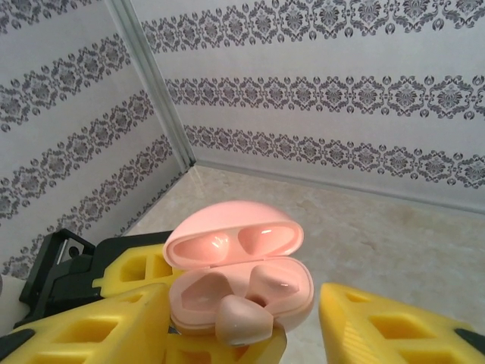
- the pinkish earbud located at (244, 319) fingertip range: 7 millimeters
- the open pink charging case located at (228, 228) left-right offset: Left by 5 millimeters
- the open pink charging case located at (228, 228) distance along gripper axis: 12 millimeters
